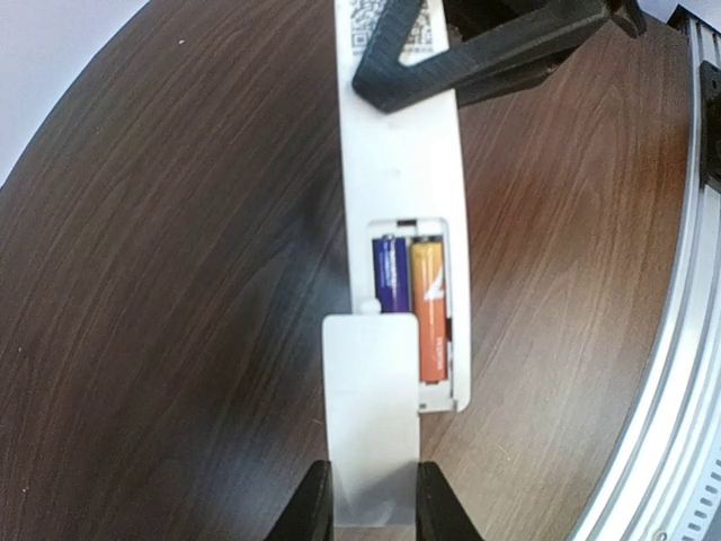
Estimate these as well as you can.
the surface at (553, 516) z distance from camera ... 20 centimeters
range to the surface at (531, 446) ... 21 centimeters
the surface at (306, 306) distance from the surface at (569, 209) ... 20 centimeters
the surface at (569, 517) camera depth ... 20 centimeters
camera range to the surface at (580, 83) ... 28 centimeters
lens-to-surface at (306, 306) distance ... 25 centimeters
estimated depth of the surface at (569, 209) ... 25 centimeters
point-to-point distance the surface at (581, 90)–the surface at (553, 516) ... 35 centimeters
